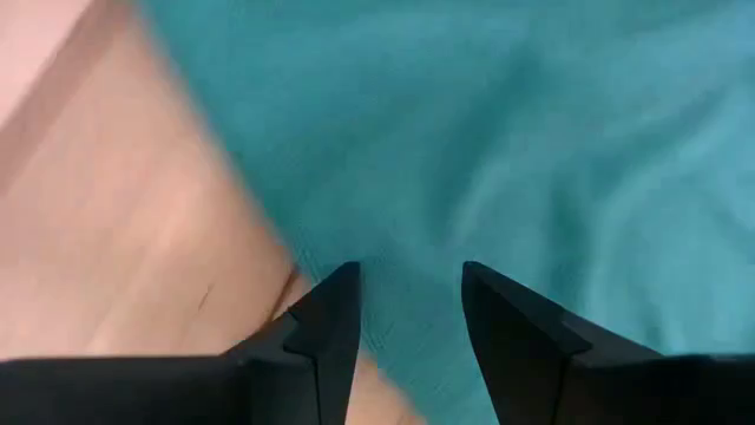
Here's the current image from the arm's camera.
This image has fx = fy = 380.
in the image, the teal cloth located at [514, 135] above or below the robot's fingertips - above
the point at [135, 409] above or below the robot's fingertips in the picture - below
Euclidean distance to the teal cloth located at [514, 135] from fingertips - 2.4 inches
